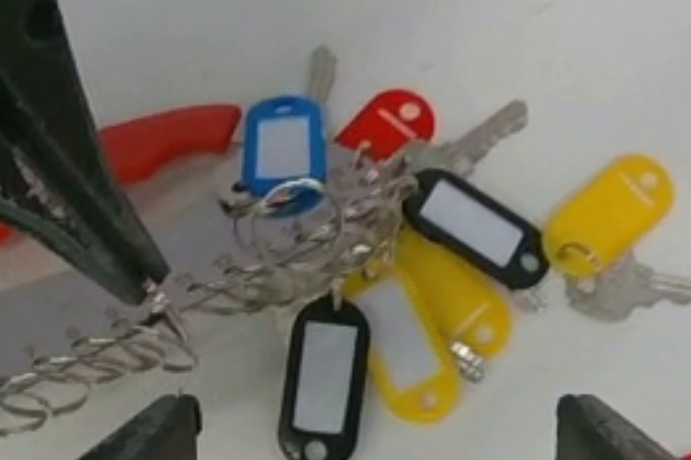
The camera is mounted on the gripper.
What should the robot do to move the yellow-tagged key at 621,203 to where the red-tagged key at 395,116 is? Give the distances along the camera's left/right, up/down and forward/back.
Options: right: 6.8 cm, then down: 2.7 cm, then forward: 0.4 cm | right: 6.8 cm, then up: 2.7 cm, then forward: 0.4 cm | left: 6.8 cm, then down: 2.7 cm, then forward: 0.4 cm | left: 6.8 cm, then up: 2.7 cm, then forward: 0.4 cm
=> left: 6.8 cm, then up: 2.7 cm, then forward: 0.4 cm
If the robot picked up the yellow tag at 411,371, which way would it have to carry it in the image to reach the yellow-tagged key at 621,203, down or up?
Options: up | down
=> up
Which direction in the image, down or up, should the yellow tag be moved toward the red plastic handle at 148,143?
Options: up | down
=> up
